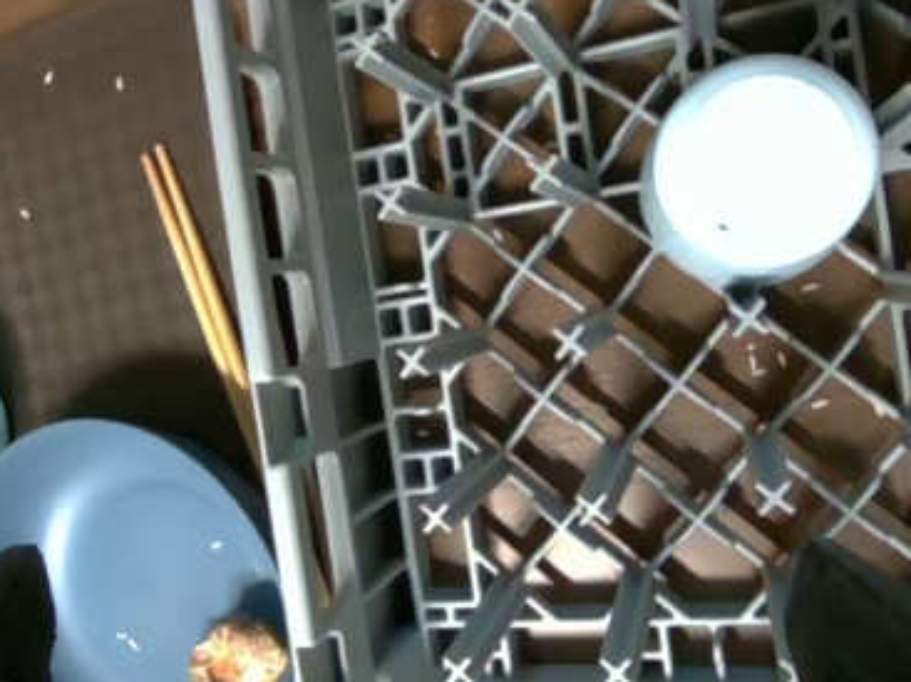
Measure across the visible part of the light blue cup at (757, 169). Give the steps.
Physical size ~ 5.6 cm
Opposite edges: (676, 105), (842, 238)
Apparent size = sqrt((842 - 676)**2 + (238 - 105)**2) = 213 px
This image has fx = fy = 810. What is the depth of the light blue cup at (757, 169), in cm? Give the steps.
Distance from the camera = focal length * physical size / apparent size = 810 * 5.6 / 213 = 21.3 cm
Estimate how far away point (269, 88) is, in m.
0.31
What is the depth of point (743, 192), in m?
0.21
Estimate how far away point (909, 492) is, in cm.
29.2
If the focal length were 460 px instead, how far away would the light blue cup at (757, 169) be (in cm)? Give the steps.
Distance from the camera = focal length * physical size / apparent size = 460 * 5.6 / 213 = 12.1 cm
